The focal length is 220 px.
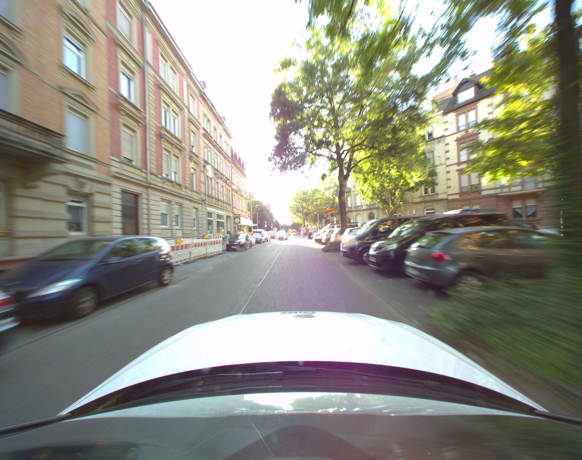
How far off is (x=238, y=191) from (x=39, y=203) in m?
28.6

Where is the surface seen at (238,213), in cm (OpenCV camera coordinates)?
(-939, -252, 3621)

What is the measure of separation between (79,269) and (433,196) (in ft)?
113

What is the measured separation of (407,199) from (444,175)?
5.46 m

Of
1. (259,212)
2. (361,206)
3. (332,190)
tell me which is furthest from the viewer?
(259,212)

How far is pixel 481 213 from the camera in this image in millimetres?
6789

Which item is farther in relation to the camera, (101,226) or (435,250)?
(101,226)

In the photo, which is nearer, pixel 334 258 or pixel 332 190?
pixel 334 258

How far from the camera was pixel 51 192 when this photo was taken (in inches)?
337

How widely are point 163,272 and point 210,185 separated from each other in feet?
66.5

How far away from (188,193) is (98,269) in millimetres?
16145

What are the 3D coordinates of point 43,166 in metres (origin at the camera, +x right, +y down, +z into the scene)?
(-8.78, -2.14, 7.60)

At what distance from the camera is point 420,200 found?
1212 inches

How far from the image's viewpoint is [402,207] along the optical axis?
32.3 meters

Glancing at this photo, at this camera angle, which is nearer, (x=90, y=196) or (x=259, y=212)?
(x=90, y=196)

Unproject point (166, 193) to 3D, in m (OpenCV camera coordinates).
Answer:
(-9.47, -2.57, 16.06)

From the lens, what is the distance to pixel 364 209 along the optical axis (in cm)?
3841

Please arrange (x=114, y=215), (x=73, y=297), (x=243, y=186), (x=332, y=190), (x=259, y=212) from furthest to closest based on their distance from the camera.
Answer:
(x=259, y=212)
(x=332, y=190)
(x=243, y=186)
(x=114, y=215)
(x=73, y=297)

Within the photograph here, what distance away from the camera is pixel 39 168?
757 cm

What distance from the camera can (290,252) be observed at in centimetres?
1520

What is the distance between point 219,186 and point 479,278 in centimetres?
2783

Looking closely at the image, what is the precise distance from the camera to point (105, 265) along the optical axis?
16.0 feet

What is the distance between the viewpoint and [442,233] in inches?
193
